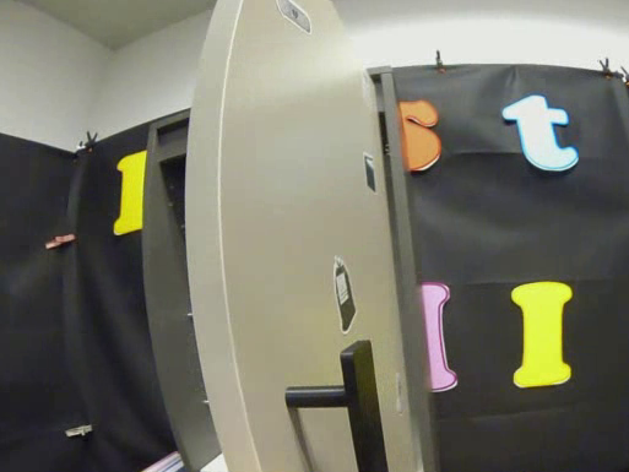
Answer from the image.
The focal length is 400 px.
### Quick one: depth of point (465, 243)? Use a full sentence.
Point (465, 243) appears at a camera distance of 95.8 centimetres.

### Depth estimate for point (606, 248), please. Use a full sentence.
In this image, the depth of point (606, 248) is roughly 84.1 centimetres.

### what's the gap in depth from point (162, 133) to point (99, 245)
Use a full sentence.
With point (162, 133) set to zero depth, point (99, 245) sits at 64.1 centimetres.

